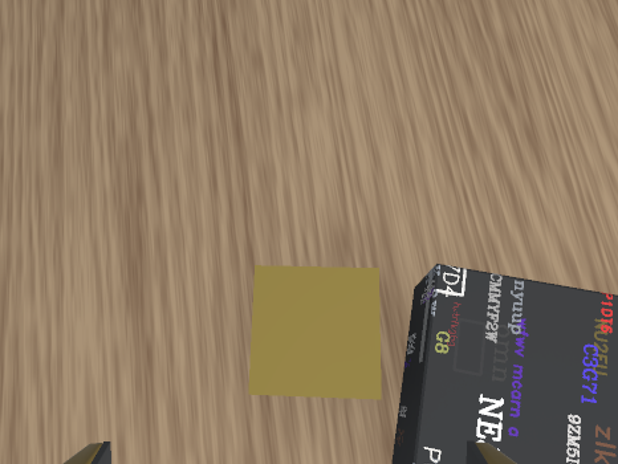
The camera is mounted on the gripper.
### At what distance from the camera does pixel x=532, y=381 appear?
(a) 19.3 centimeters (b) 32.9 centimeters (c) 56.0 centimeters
a

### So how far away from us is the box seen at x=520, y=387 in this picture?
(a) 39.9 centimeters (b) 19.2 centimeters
b

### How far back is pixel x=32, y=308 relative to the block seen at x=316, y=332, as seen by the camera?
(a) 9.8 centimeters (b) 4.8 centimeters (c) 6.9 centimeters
b

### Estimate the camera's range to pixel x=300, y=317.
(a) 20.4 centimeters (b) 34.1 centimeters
a

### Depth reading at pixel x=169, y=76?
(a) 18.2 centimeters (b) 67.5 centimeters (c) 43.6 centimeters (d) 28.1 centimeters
d

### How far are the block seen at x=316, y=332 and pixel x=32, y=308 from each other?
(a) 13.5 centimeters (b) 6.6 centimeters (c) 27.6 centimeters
a

